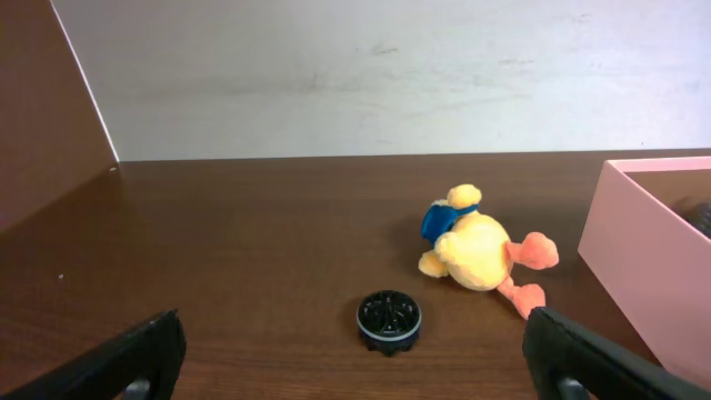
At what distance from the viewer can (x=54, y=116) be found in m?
0.56

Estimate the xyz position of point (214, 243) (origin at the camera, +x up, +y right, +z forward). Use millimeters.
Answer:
(-51, -170, 430)

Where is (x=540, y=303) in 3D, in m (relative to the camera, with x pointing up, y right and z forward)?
(-0.086, 0.153, 0.299)

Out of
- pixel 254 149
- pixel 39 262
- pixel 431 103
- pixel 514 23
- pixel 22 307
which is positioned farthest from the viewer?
pixel 254 149

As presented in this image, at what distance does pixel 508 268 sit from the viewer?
12.35 inches

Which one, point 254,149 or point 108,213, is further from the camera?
point 254,149

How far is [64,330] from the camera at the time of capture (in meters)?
0.33

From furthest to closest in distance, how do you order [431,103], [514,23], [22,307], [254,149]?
1. [254,149]
2. [431,103]
3. [514,23]
4. [22,307]

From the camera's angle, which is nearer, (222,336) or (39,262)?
(222,336)

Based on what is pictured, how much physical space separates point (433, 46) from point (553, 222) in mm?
300

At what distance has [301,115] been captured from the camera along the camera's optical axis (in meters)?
0.60

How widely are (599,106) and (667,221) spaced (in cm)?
37.8

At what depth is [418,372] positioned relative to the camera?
267mm

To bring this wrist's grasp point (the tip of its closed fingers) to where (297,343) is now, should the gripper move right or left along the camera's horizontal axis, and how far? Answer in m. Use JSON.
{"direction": "left", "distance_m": 0.049}

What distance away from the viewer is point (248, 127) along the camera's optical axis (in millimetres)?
624

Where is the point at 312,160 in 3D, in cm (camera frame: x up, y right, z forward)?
(7.0, -7.7, 62.9)

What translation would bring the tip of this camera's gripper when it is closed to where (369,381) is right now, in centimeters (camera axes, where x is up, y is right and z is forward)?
(-9.9, 1.0, 16.9)

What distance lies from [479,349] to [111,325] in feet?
1.07

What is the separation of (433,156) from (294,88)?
0.25m

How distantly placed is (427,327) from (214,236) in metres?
0.28

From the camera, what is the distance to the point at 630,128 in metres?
0.56

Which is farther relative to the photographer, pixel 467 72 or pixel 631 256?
pixel 467 72

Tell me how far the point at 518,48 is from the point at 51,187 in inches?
29.11

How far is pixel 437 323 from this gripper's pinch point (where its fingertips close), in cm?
23.3

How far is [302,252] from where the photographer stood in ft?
1.32

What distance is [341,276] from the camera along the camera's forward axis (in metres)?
0.37

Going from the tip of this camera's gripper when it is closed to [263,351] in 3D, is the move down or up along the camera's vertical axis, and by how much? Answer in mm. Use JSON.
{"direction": "down", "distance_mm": 89}
